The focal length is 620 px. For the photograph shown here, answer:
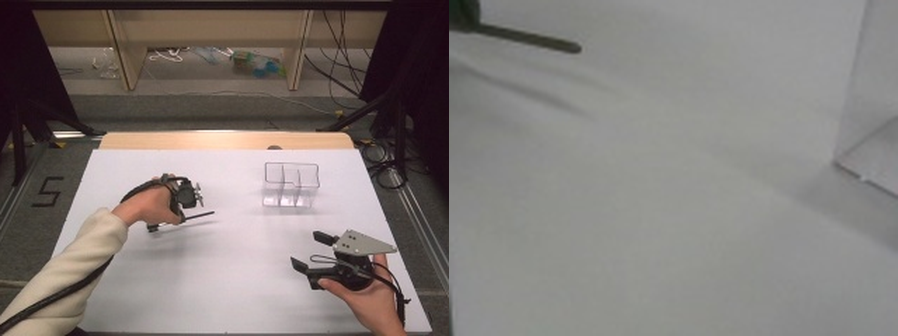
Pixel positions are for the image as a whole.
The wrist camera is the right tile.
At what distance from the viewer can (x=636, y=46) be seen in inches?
14.56

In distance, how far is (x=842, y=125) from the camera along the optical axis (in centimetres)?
26.9

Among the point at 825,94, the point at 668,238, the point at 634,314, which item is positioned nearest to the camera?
the point at 634,314

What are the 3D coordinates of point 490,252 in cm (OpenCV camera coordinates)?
(-7.3, 3.4, 23.7)

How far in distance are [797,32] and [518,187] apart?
20.4cm

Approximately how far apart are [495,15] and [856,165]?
252 millimetres

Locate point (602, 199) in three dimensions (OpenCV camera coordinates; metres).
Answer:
(-0.031, 0.014, 0.263)

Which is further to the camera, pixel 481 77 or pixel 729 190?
pixel 481 77

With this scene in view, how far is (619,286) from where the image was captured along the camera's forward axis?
0.224m

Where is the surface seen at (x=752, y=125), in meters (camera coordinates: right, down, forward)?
(0.038, -0.020, 0.307)

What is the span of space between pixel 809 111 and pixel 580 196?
126 millimetres

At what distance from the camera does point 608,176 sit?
10.80 inches

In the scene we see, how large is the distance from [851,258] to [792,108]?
0.341 feet

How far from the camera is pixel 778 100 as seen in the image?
32.5 cm

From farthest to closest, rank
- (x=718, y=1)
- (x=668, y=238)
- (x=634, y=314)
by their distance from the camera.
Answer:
1. (x=718, y=1)
2. (x=668, y=238)
3. (x=634, y=314)

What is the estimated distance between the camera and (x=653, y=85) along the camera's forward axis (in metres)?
0.334

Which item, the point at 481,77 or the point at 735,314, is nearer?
the point at 735,314

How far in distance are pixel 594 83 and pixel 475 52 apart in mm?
82

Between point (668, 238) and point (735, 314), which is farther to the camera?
point (668, 238)

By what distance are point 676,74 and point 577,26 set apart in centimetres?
8.4

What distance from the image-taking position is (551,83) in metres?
0.338

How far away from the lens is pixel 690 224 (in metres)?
0.251

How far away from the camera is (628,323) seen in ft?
0.691
